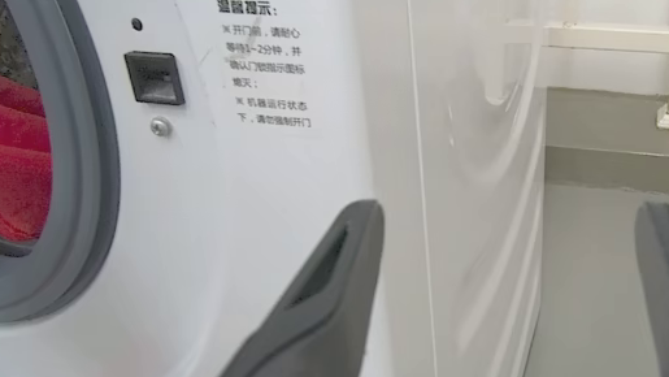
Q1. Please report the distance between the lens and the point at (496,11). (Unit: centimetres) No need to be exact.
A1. 38 centimetres

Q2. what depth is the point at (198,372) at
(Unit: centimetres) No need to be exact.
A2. 33 centimetres

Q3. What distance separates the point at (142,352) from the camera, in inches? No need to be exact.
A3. 15 inches

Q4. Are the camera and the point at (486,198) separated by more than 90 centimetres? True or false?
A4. False

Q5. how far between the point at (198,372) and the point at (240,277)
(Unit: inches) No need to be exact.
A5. 3 inches

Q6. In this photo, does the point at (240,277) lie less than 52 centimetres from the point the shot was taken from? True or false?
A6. True

